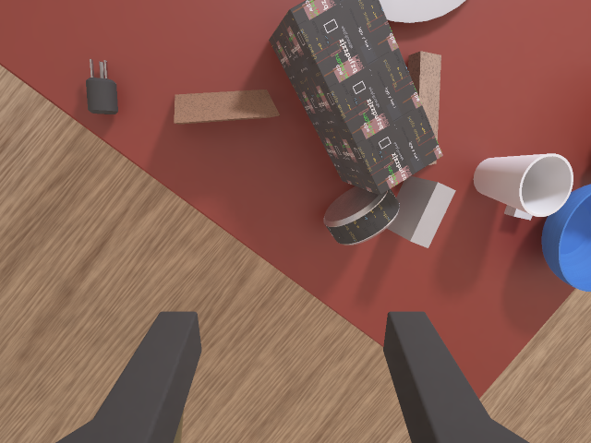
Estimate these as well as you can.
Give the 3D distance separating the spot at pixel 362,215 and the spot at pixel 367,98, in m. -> 0.119 m
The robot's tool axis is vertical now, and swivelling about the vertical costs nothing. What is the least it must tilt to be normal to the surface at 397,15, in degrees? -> 9 deg
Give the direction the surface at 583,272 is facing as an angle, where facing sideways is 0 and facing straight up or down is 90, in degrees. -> 34 deg
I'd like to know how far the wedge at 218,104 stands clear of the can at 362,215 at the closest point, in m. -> 0.127 m
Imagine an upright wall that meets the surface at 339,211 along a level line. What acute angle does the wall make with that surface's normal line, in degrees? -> 90 deg
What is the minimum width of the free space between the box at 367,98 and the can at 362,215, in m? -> 0.011 m
